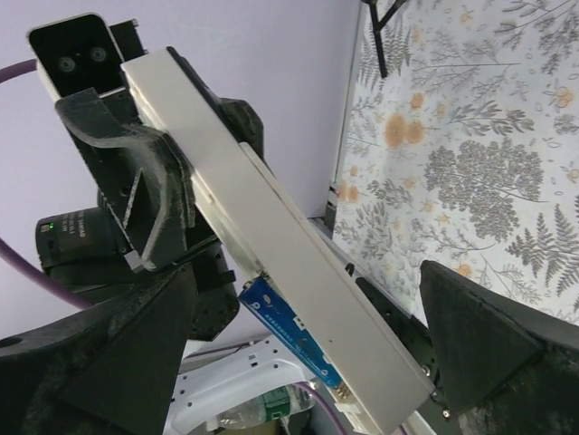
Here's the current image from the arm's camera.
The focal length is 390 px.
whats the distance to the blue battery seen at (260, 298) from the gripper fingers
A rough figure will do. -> roughly 3 cm
